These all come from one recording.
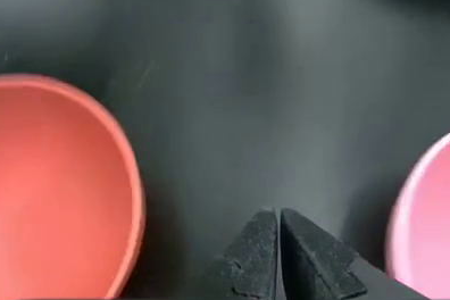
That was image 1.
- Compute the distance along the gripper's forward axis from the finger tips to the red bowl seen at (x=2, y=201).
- 109 mm
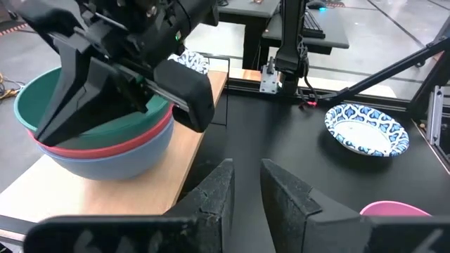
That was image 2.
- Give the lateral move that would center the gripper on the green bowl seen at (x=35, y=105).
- left 211 mm
